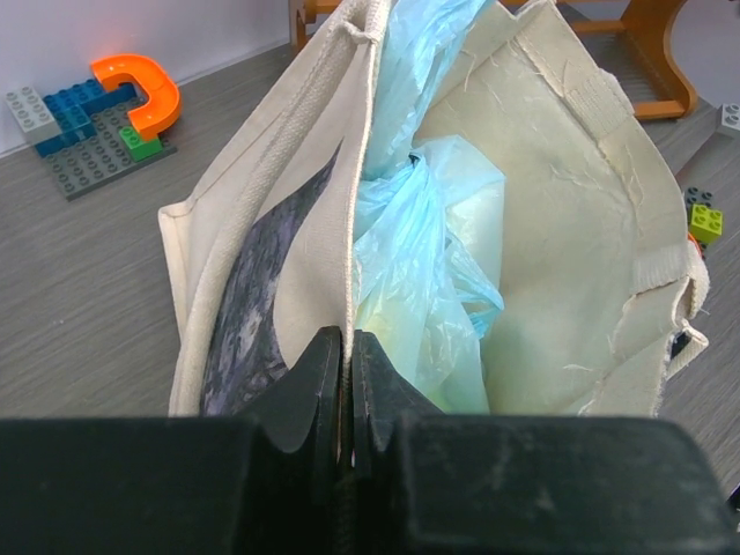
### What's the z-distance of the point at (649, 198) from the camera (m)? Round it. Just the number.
0.32

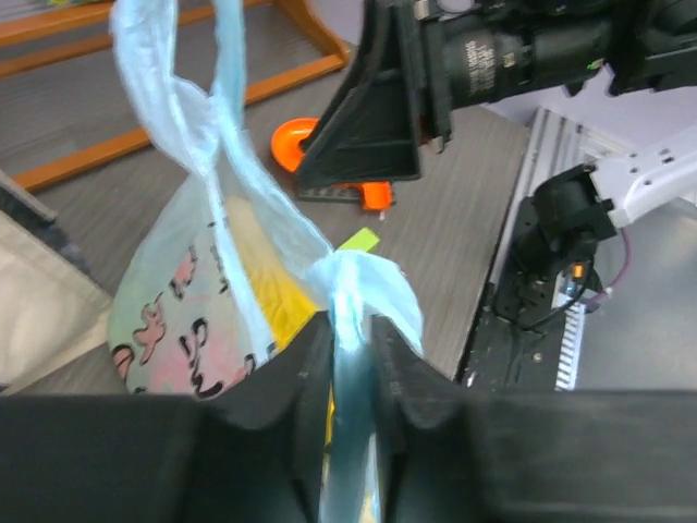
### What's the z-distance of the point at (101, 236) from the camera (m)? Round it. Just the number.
0.51

